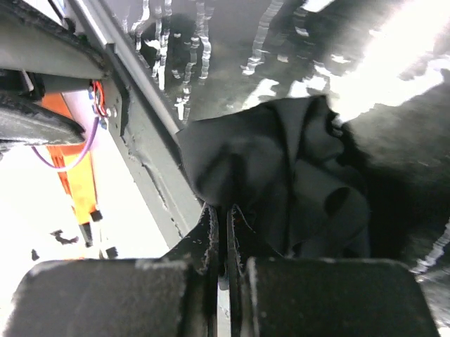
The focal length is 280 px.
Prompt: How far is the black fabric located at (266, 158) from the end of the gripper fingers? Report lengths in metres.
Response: About 0.042 m.

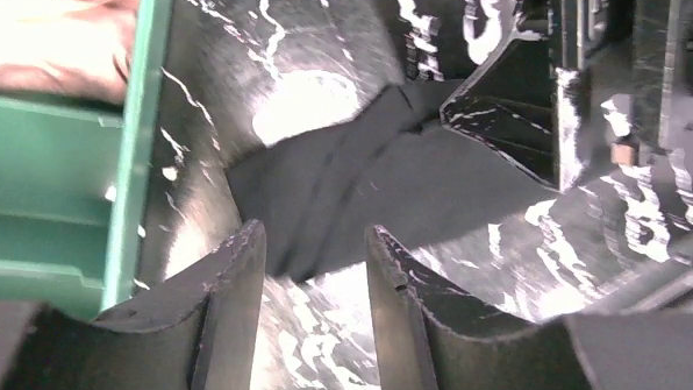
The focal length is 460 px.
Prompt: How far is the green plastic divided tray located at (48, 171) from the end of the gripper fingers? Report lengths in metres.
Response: About 0.153 m.

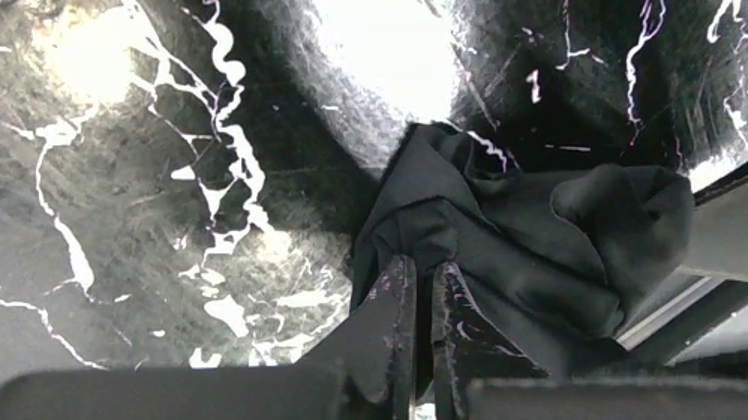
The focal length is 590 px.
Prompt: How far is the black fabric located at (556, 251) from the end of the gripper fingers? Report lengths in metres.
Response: About 0.039 m.

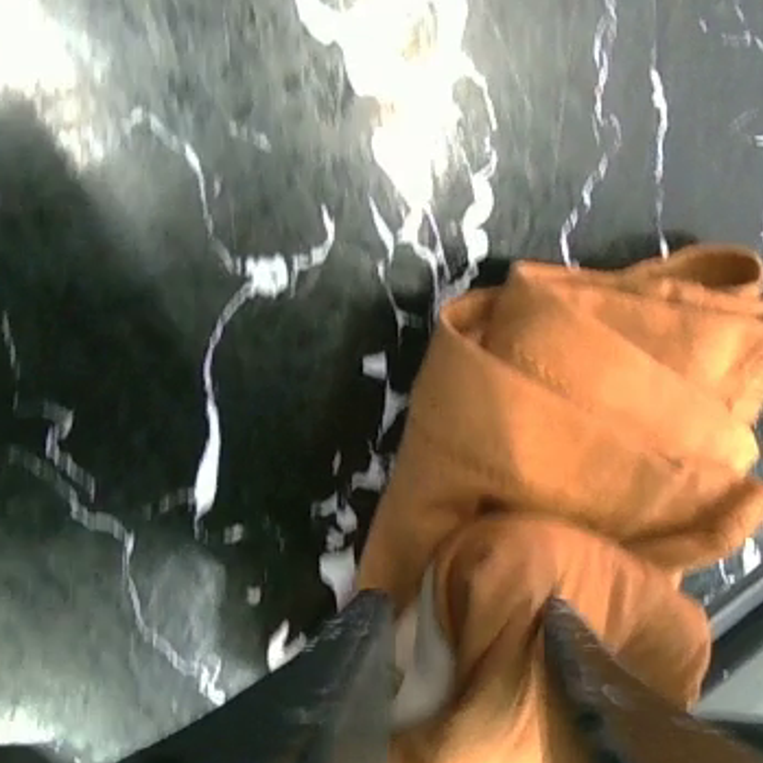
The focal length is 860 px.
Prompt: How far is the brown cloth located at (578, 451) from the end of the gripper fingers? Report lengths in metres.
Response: About 0.033 m.

